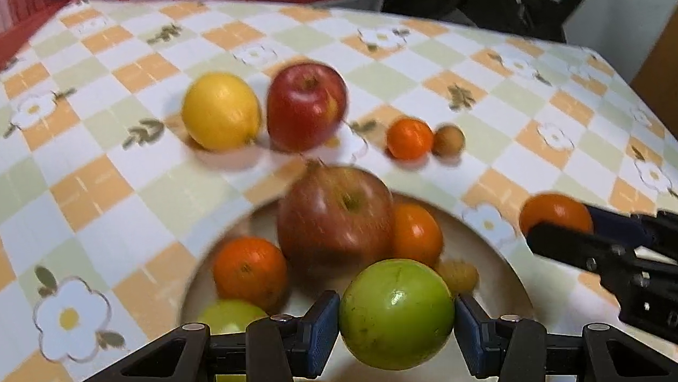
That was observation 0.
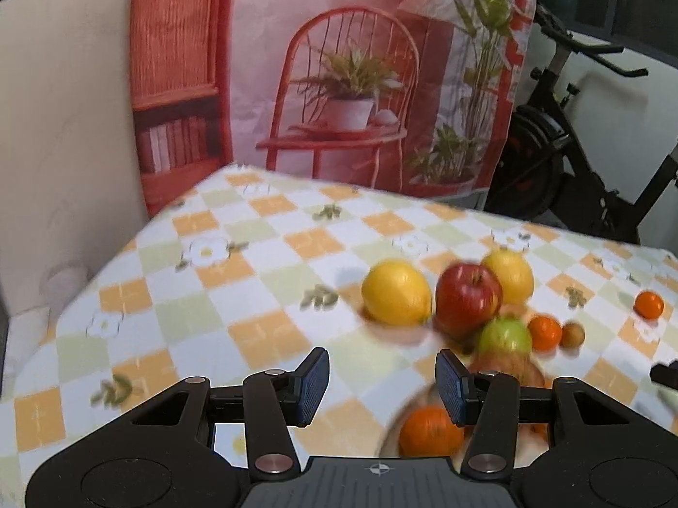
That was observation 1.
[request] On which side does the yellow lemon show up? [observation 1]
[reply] Right.
